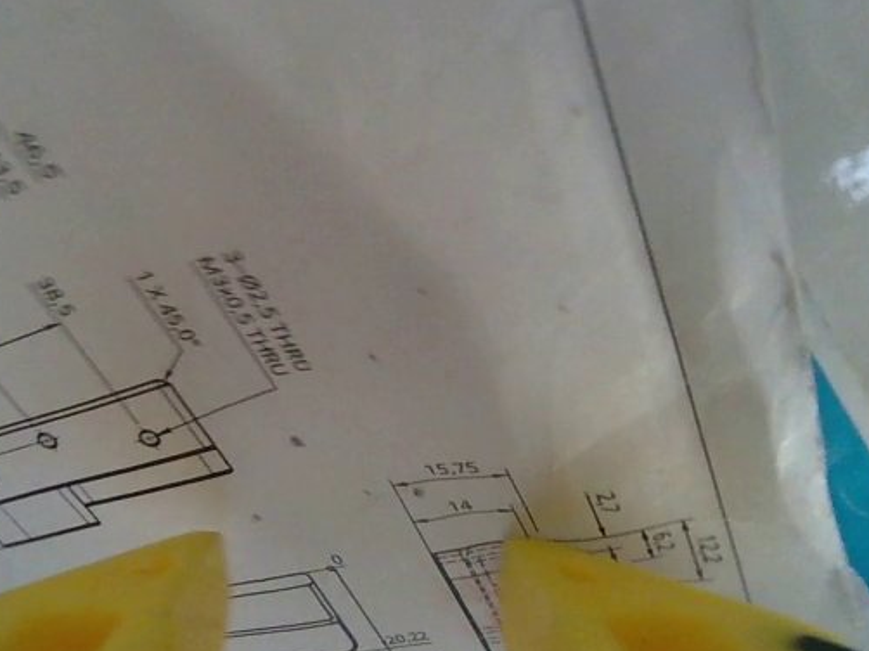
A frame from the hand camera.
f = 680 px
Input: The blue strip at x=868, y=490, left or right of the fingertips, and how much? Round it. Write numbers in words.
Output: two inches right
